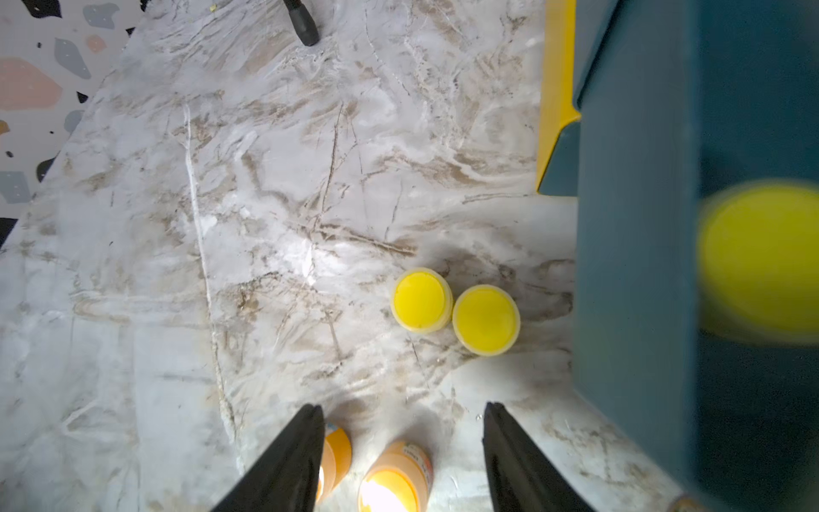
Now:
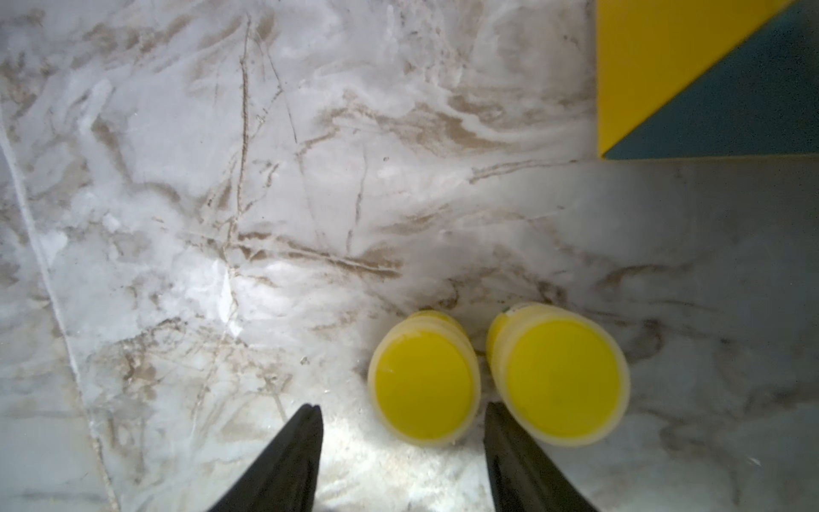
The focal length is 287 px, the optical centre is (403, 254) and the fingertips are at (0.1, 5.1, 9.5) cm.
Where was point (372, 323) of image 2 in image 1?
[395, 282]
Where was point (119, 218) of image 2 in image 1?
[250, 210]
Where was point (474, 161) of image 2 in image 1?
[466, 192]
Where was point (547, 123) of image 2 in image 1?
[511, 173]
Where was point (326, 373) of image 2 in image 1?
[364, 311]
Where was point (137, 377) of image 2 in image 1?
[246, 306]
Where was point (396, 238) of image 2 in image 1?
[415, 233]
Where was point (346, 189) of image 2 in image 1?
[388, 202]
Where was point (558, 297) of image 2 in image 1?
[510, 275]
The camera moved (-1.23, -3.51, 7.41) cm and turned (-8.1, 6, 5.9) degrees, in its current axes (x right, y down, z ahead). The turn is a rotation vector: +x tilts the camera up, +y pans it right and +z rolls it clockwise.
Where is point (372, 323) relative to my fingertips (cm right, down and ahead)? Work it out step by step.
In image 1: (395, 282)
Lens distortion: small
Corrected for the turn = (395, 282) rotated by (8.1, -6, -5.9) degrees = (366, 244)
Shift in y = 244 − 323 = -79 px
Pixels from centre = 244 − 254 = -10 px
Depth = (focal length × move down − pixels from centre × move ahead) ÷ shift = (287 × (-3.51) − (-10) × 7.41) ÷ (-79) = (-1007.37 − (-74.1)) ÷ (-79) = -933.27 ÷ (-79) = 11.8 cm
Right of the camera = (x − centre x) × depth ÷ focal length = (372 − 403) × 11.8 ÷ 287 = -1.3 cm
Down from the camera = (y − centre y) × depth ÷ focal length = (323 − 254) × 11.8 ÷ 287 = 2.8 cm
From the fingertips = (right, down, depth) − fingertips = (-1.3, 2.8, 11.8) − (0.1, 5.1, 9.5) = (-1.4, -2.3, 2.3) cm
Would the fingertips close on that exact spot? no
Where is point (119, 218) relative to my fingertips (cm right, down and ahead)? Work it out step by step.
In image 1: (250, 210)
Lens distortion: small
Corrected for the turn = (250, 210) rotated by (8.1, -6, -5.9) degrees = (197, 182)
Shift in x = 197 − 119 = 78 px
Pixels from centre = 197 − 403 = -206 px
Depth = (focal length × move right − pixels from centre × move ahead) ÷ shift = (287 × (-1.23) − (-206) × 7.41) ÷ 78 = (-353.01 − (-1526.46)) ÷ 78 = 1173.45 ÷ 78 = 15.0 cm
Right of the camera = (x − centre x) × depth ÷ focal length = (119 − 403) × 15.0 ÷ 287 = -14.8 cm
Down from the camera = (y − centre y) × depth ÷ focal length = (218 − 254) × 15.0 ÷ 287 = -1.9 cm
From the fingertips = (right, down, depth) − fingertips = (-14.8, -1.9, 15.0) − (0.1, 5.1, 9.5) = (-14.9, -7.0, 5.5) cm
Would the fingertips close on that exact spot? no
